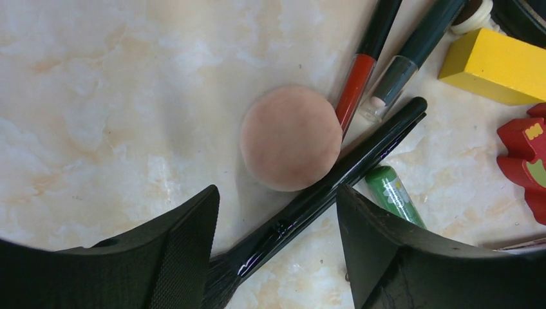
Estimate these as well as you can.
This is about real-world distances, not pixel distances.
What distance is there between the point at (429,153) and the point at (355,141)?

roughly 48 millimeters

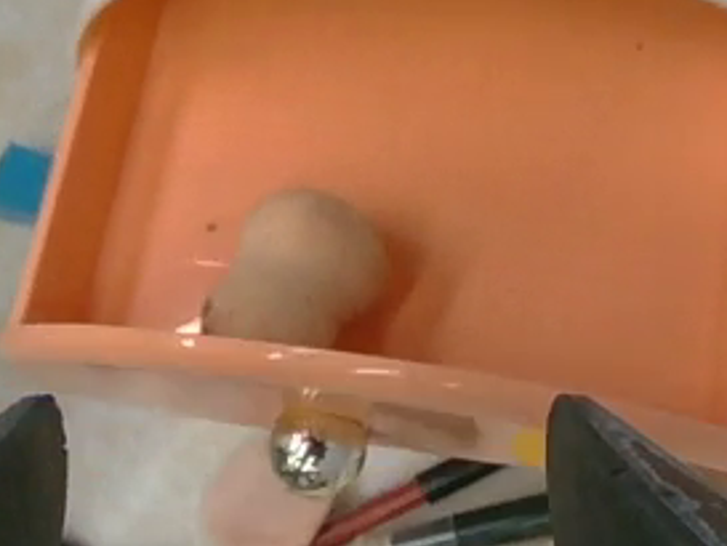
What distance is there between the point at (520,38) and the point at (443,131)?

roughly 33 millimeters

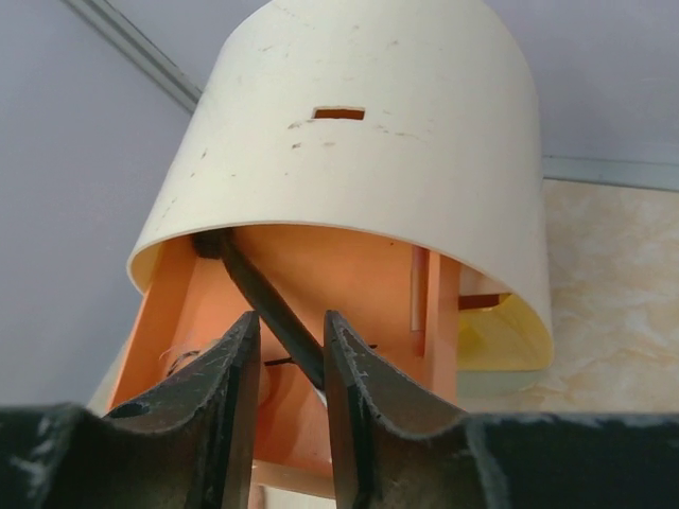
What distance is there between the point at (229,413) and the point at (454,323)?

roughly 122 millimeters

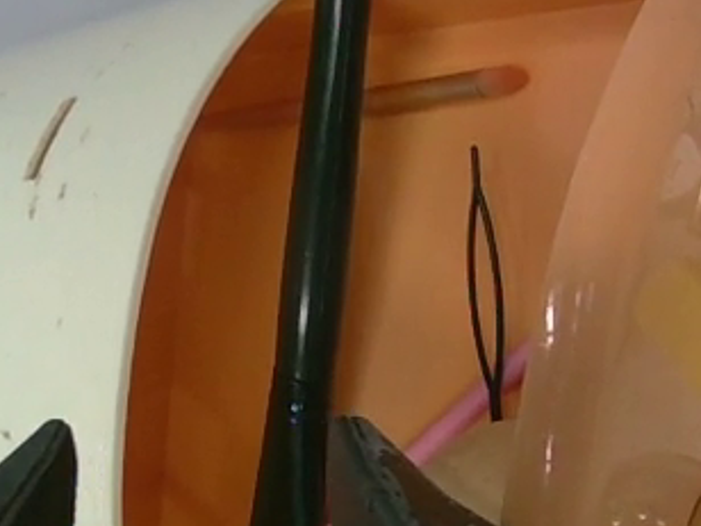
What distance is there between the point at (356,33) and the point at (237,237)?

roughly 81 millimeters

